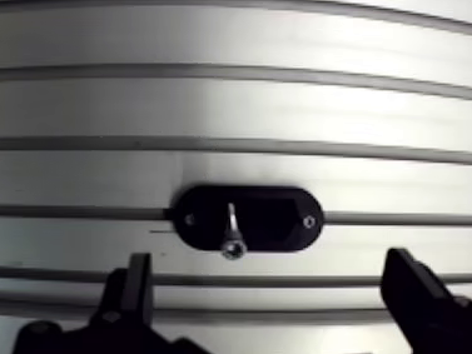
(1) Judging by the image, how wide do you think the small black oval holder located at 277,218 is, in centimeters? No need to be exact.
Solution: around 4 centimeters
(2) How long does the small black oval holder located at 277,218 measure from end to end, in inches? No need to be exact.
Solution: around 4 inches
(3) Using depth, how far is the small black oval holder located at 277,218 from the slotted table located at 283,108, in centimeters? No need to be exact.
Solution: around 7 centimeters
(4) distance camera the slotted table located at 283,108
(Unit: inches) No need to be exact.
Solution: around 12 inches
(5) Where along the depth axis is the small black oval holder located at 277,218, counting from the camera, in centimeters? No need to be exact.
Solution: around 32 centimeters
